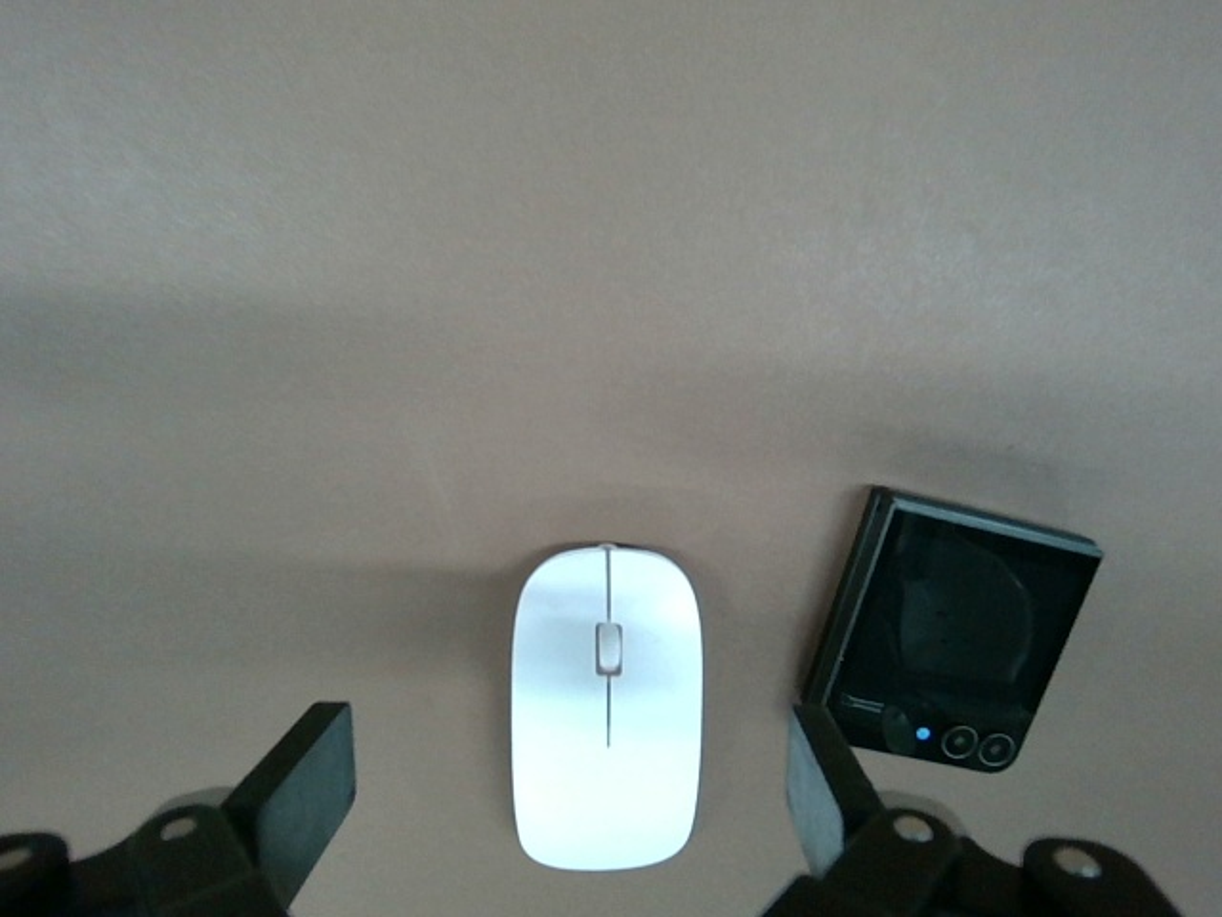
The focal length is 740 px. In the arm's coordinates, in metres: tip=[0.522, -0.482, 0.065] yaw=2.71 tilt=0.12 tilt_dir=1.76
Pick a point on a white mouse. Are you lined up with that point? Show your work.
White mouse: at (606, 703)
Going straight down, the gripper lands at: (568, 649)
Gap right in the picture ≈ 0.010 m
Gap up in the picture ≈ -0.016 m
Picture right, in the arm's axes = (cos(yaw), sin(yaw)) = (cos(2.71), sin(2.71)) = (-0.908, 0.418)
Picture up, in the arm's axes = (-sin(yaw), cos(yaw)) = (-0.418, -0.908)
Move = gap right * picture right + gap up * picture up = 0.010 * (-0.908, 0.418) + (-0.016) * (-0.418, -0.908) = (-0.002, 0.019) m
Target = tip + move = (0.522, -0.482) + (-0.002, 0.019) = (0.520, -0.463) m
Distance to move = sqrt((-0.002)^2 + 0.019^2) = 0.019 m
Lined up (within 0.02 m)? 0.019 < 0.02, so yes
